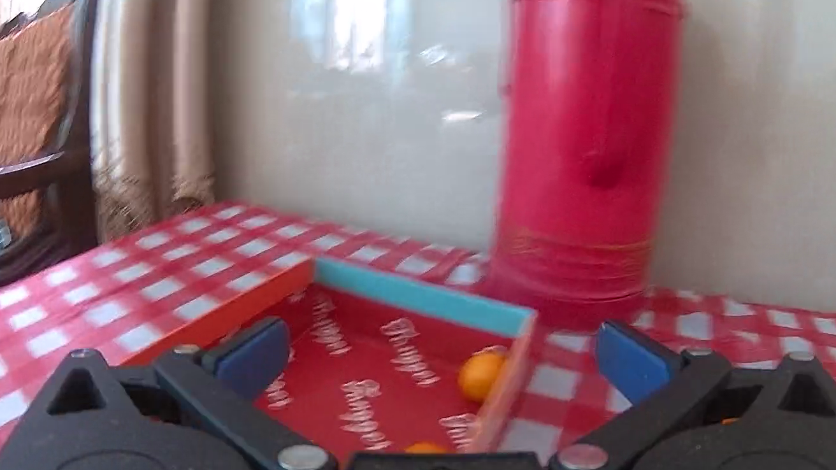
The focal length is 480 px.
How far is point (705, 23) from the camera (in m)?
0.403
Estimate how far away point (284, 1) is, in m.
0.584
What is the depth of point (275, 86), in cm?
61.9
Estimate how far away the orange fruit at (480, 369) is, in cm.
29.6
